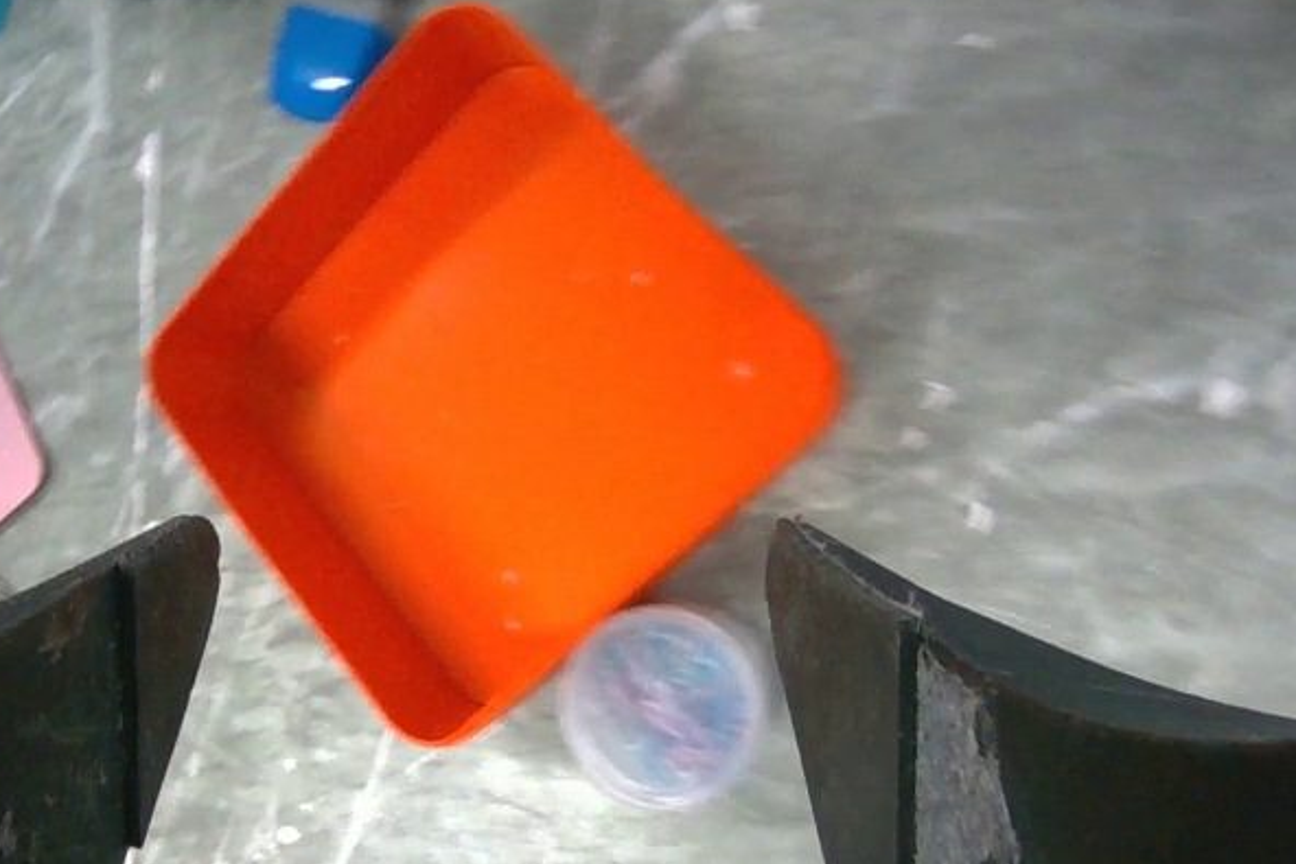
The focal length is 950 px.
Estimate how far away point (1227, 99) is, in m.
0.279
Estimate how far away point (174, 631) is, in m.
0.130
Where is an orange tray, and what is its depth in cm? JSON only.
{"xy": [491, 377], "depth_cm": 35.8}
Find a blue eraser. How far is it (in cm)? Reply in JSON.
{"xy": [336, 38], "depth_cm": 36.4}
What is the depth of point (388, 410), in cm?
37.3
